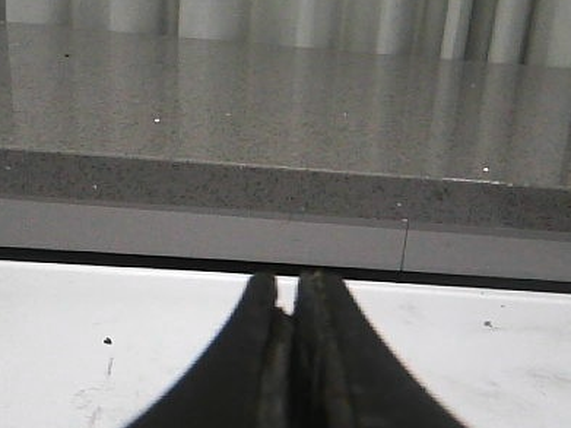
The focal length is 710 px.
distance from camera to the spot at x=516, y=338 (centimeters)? 53.9 centimeters.
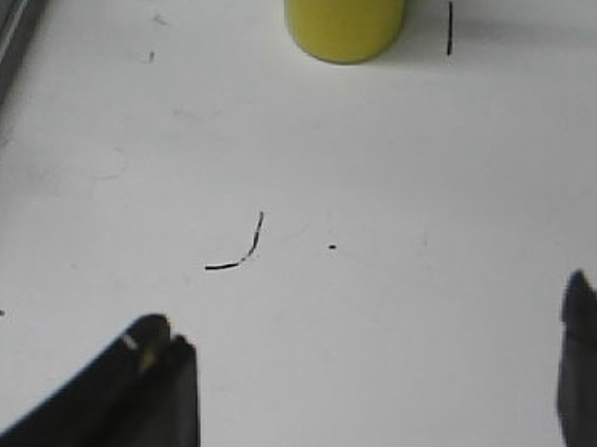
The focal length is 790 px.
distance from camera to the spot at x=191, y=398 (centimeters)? 11.7 centimeters.
